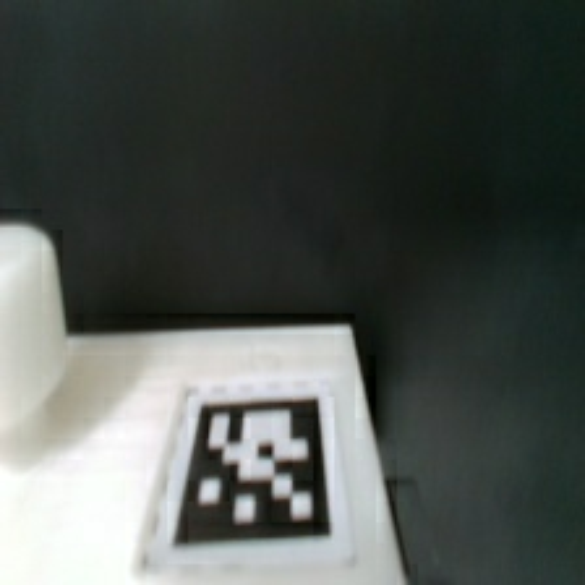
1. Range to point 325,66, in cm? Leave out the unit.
7.7
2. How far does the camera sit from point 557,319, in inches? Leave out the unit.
3.4
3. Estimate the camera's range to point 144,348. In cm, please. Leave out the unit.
8.3
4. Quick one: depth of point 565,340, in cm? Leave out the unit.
8.8
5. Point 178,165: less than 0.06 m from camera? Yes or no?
no
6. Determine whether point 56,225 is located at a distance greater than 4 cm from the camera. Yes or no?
yes
